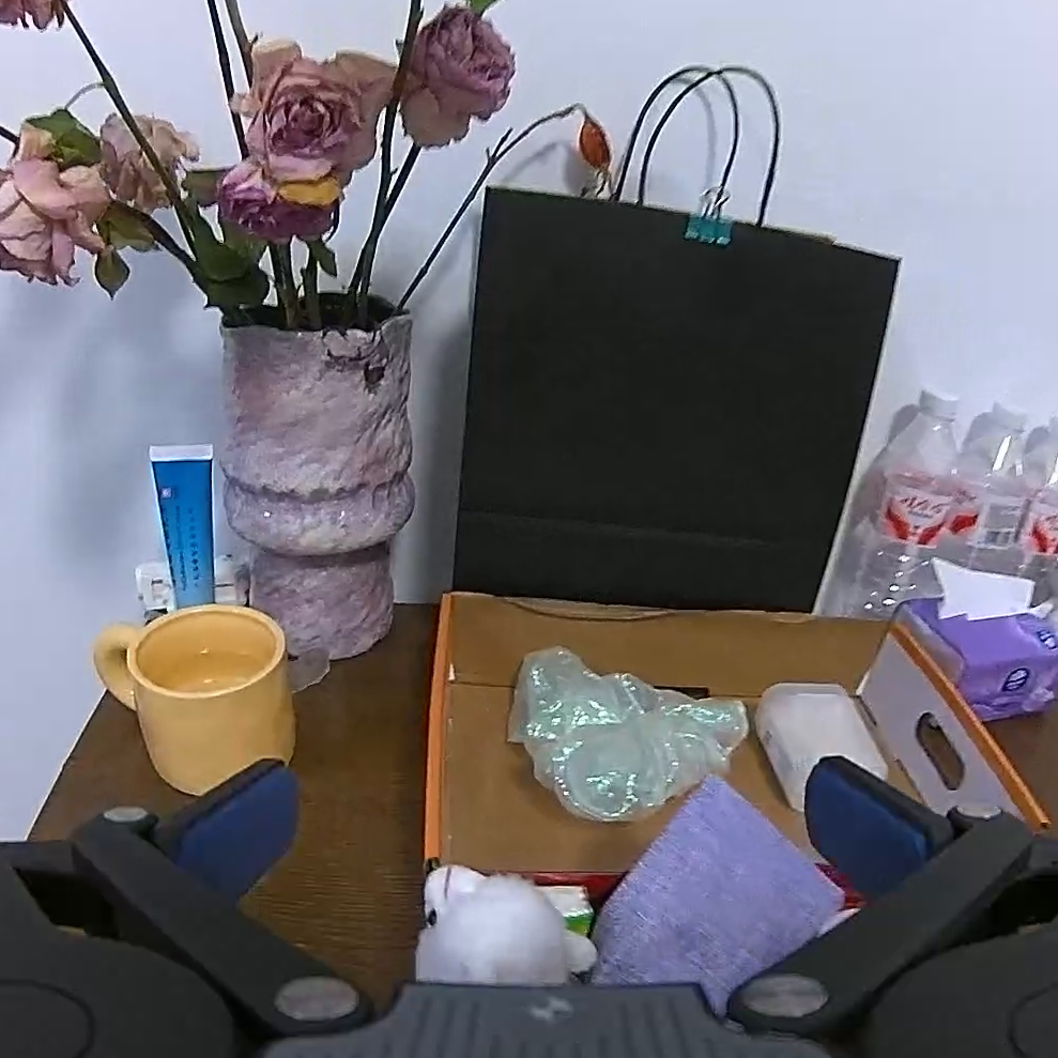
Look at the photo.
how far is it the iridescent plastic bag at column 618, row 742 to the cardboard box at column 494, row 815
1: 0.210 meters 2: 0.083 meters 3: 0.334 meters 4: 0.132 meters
2
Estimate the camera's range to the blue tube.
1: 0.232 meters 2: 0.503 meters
2
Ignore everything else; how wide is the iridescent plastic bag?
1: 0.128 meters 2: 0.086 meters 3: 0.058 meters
1
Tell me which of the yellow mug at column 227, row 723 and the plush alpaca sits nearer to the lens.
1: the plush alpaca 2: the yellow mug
1
